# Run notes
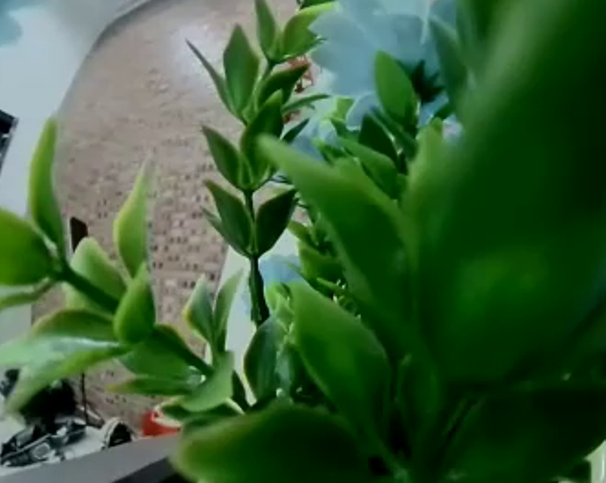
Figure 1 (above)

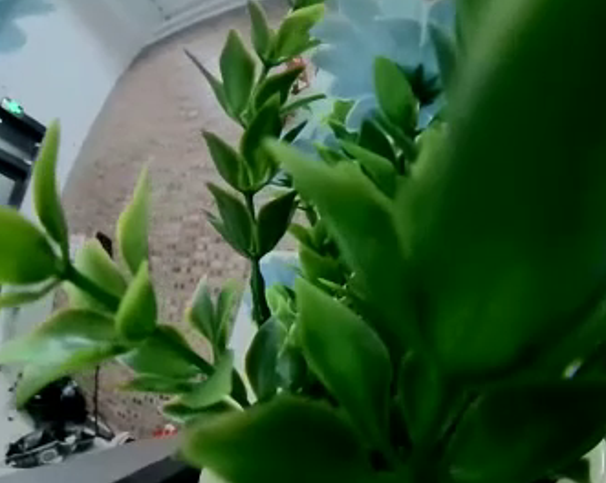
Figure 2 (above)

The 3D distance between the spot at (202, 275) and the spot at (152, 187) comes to 119 cm.
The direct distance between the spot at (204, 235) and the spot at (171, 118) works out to 165 cm.
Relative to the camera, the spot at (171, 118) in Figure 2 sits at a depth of 300 cm.
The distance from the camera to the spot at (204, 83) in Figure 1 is 241 cm.
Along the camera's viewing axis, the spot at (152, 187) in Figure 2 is 269 cm out.
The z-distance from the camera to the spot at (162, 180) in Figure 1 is 228 cm.
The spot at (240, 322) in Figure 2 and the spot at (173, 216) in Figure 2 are 123 cm apart.
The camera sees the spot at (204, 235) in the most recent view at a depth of 219 cm.
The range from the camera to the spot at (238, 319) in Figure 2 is 169 cm.
